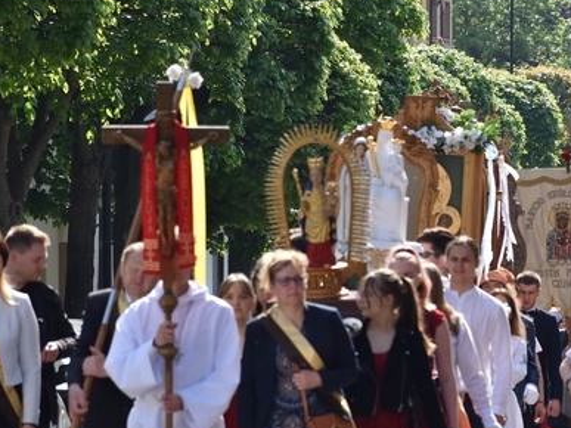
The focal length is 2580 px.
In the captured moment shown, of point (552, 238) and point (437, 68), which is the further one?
point (437, 68)

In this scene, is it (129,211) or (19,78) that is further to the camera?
(129,211)

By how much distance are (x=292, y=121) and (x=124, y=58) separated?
11.9 m

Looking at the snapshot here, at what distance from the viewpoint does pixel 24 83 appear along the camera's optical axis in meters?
27.8

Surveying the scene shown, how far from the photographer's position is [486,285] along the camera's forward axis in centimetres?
1618

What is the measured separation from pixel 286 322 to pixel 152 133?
1.03 meters

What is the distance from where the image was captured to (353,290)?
57.8 feet

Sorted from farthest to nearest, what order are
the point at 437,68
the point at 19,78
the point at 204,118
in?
the point at 437,68 > the point at 204,118 > the point at 19,78

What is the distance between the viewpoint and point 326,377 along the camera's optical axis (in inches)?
444

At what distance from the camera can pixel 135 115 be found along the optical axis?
36.2 m

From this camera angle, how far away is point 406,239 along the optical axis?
65.6 ft

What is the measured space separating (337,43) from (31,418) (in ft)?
107

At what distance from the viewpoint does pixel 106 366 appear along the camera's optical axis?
35.6 feet

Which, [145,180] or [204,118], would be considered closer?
[145,180]

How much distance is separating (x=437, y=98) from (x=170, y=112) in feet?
35.8

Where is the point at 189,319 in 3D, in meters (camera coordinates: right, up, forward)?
(-0.41, -0.45, 10.95)

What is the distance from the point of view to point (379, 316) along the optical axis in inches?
471

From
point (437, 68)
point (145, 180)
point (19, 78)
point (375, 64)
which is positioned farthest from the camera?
point (437, 68)

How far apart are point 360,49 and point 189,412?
39825mm

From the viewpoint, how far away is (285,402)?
11.4m

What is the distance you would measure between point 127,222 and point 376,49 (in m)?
11.8

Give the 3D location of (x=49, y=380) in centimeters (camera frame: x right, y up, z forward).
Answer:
(-116, -82, 1272)

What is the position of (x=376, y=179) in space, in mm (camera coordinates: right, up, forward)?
(676, 257, 19078)
